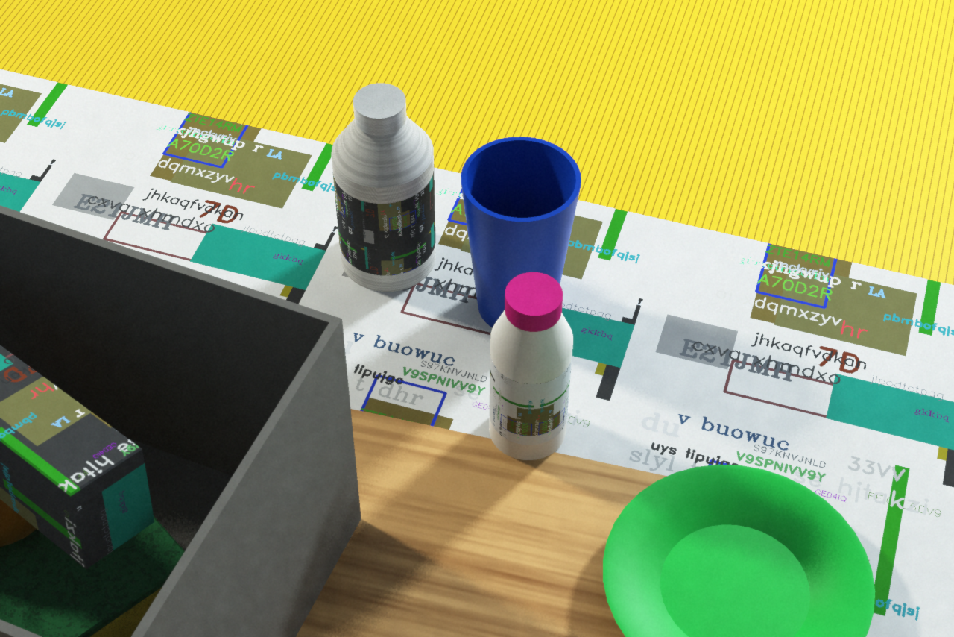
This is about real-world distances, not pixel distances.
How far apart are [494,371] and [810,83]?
1.278 meters

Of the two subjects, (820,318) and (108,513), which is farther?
(820,318)

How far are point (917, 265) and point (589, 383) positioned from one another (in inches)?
38.89

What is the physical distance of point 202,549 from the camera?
25.64 inches

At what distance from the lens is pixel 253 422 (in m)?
0.820

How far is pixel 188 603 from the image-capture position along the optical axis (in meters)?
0.655

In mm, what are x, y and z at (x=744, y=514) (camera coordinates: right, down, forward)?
(146, 107, 852)

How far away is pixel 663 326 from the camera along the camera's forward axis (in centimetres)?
95.0

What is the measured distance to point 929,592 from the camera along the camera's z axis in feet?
2.725

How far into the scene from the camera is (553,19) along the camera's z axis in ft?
6.833

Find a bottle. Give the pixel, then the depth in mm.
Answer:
(384, 193), 901 mm

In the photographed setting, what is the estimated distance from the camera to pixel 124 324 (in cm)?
80.1

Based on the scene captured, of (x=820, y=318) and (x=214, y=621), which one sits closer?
(x=214, y=621)

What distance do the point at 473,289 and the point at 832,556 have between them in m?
0.277

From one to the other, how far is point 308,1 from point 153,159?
3.645 ft

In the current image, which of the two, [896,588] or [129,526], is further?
[896,588]

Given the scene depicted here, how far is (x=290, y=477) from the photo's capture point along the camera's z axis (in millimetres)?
727

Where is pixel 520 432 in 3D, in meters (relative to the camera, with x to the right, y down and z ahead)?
(0.024, 0.063, 0.863)
